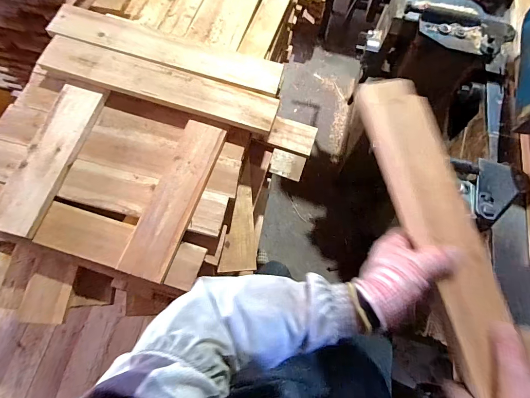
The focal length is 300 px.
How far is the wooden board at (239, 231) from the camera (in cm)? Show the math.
Endpoints: (249, 186), (228, 274)
True size ~ 19.5 cm
Apparent size = sqrt((249 - 228)**2 + (274 - 186)**2) = 90 px
Depth = focal length * true size / apparent size = 300 * 19.5 / 90 = 65.0 cm
